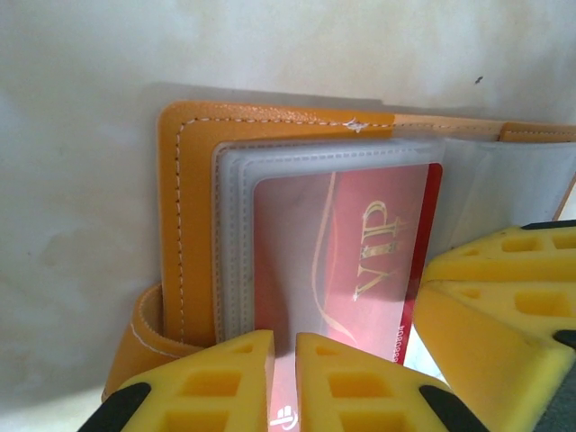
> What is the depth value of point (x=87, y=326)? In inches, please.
3.1 inches
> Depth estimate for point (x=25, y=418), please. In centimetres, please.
8.1 centimetres
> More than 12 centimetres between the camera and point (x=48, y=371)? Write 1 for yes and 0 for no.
0
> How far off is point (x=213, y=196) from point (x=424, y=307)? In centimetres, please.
6.7 centimetres
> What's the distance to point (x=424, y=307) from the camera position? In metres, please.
0.100 metres
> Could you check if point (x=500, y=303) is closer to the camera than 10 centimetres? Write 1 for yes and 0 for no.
1
